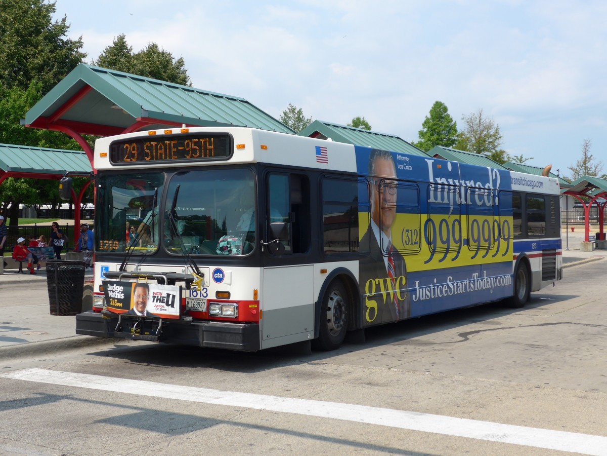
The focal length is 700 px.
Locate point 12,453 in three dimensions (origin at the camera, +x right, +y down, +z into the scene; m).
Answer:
(-2.16, 1.67, 5.21)

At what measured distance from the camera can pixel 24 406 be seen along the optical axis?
6711 mm

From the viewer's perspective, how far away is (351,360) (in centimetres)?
920

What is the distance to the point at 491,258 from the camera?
1430cm

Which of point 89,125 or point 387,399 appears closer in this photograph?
point 387,399

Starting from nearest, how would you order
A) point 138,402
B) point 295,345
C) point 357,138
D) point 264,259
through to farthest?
point 138,402, point 264,259, point 295,345, point 357,138

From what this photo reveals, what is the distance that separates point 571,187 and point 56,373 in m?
38.9

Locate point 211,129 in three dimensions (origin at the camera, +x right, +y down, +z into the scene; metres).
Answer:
(-1.12, -1.20, 8.58)

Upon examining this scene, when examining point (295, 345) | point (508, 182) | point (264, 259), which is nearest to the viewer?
point (264, 259)

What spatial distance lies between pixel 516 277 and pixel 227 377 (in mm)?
9258

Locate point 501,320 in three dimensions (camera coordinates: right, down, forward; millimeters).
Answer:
(3789, 1780, 13453)

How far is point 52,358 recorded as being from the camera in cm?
951

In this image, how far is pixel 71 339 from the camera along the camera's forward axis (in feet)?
33.3

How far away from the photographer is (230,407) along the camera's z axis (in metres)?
6.62

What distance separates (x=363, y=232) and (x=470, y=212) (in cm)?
400

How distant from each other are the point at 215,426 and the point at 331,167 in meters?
4.62

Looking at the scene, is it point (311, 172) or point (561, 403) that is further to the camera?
point (311, 172)

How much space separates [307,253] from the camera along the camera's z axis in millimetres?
9133

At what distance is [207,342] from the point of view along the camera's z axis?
323 inches

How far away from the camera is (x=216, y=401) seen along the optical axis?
686 cm

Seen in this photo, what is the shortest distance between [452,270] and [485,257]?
1.62 metres

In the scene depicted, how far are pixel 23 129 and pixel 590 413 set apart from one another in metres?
37.9
